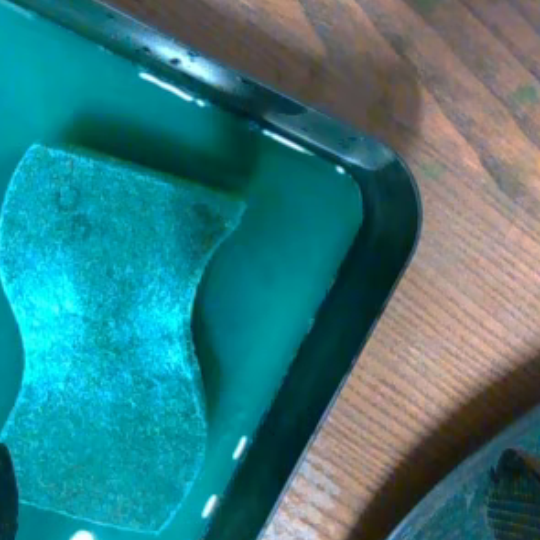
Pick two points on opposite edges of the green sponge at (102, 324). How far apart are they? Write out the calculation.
Physical size ≈ 11.4 cm
Opposite edges: (72, 516), (129, 163)
Apparent size = √((129 - 72)² + (516 - 163)²) = 358 px
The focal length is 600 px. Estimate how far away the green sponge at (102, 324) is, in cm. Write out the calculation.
Distance = focal length · physical size / apparent size = 600 · 11.4 / 358 = 19.1 cm
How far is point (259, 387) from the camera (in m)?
0.21
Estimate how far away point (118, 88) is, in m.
0.20
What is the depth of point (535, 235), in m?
0.22
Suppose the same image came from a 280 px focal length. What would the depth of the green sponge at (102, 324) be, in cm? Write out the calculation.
Distance = focal length · physical size / apparent size = 280 · 11.4 / 358 = 8.9 cm
